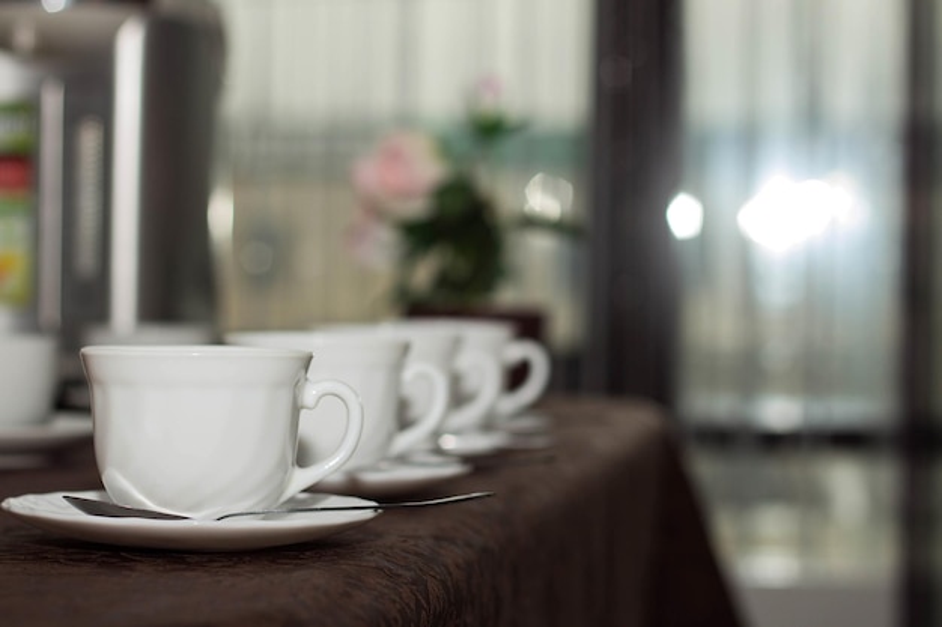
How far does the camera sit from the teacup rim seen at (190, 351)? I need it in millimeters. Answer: 770 millimeters
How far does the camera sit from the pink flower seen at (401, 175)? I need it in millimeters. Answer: 1877 millimeters
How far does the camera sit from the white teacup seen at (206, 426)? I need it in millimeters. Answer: 775 millimeters
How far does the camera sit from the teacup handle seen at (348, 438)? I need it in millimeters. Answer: 832 millimeters
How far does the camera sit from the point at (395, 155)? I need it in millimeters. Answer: 1871 millimeters
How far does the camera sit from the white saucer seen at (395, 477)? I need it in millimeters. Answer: 896 millimeters
